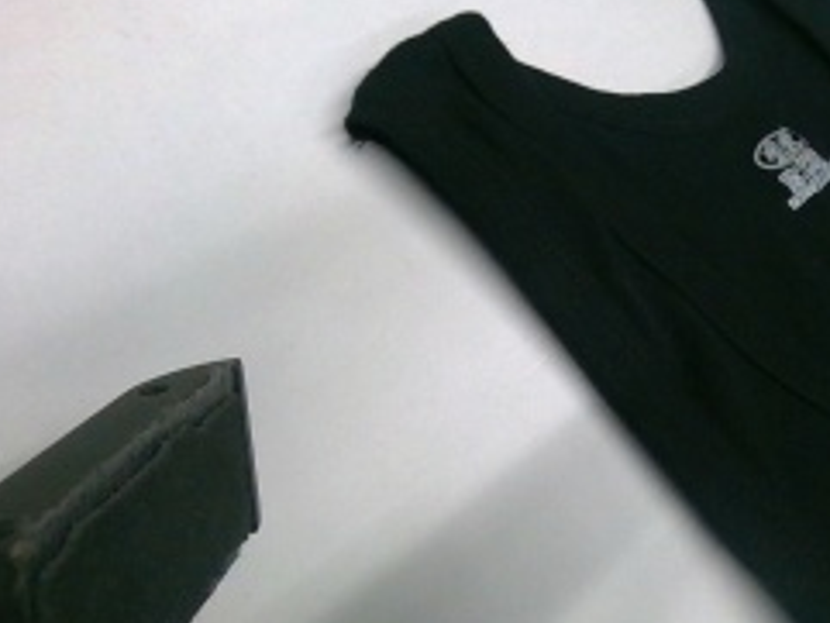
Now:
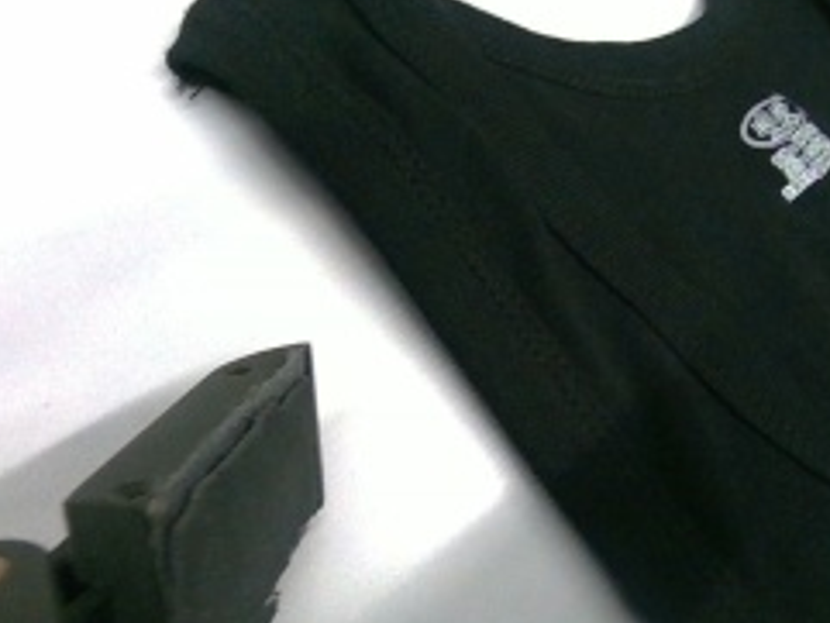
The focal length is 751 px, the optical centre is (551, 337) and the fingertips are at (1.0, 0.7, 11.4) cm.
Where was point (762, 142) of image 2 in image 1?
[771, 165]
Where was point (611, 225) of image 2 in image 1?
[656, 229]
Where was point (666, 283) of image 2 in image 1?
[698, 270]
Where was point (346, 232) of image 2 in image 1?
[466, 238]
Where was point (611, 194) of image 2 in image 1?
[655, 207]
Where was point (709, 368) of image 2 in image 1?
[732, 330]
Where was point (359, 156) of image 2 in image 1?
[476, 185]
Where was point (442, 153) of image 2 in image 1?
[533, 181]
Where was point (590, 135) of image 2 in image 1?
[638, 164]
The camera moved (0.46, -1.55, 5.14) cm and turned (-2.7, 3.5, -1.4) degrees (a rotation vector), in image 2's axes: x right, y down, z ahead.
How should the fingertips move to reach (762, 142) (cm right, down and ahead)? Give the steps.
Match in image 1: (771, 165)
Lens distortion: small
Without the rotation = (771, 165) rotated by (2.7, -3.5, 1.4) degrees = (729, 135)
Parallax in x = 729 − 762 = -33 px
Pixels from centre = 729 − 551 = 178 px
Depth = (focal length × move right − pixels from centre × move ahead) / parallax = (751 × 0.46 − 178 × 5.14) / (-33) = (345.46 − 914.92) / (-33) = -569.46 / (-33) = 17.3 cm
Right of the camera = (x − centre x) × depth / focal length = (762 − 551) × 17.3 / 751 = 4.9 cm
Down from the camera = (y − centre y) × depth / focal length = (142 − 337) × 17.3 / 751 = -4.5 cm
From the fingertips = (right, down, depth) − fingertips = (4.9, -4.5, 17.3) − (1.0, 0.7, 11.4) = (3.9, -5.2, 5.9) cm
Between the fingers? no
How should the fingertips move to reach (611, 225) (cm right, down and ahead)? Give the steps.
Match in image 1: (656, 229)
Lens distortion: small
Without the rotation = (656, 229) rotated by (2.7, -3.5, 1.4) degrees = (613, 196)
Parallax in y = 196 − 225 = -29 px
Pixels from centre = 196 − 337 = -141 px
Depth = (focal length × move down − pixels from centre × move ahead) / parallax = (751 × (-1.55) − (-141) × 5.14) / (-29) = (-1164.05 − (-724.74)) / (-29) = -439.31 / (-29) = 15.1 cm
Right of the camera = (x − centre x) × depth / focal length = (611 − 551) × 15.1 / 751 = 1.2 cm
Down from the camera = (y − centre y) × depth / focal length = (225 − 337) × 15.1 / 751 = -2.3 cm
From the fingertips = (right, down, depth) − fingertips = (1.2, -2.3, 15.1) − (1.0, 0.7, 11.4) = (0.2, -3.0, 3.7) cm
Between the fingers? no
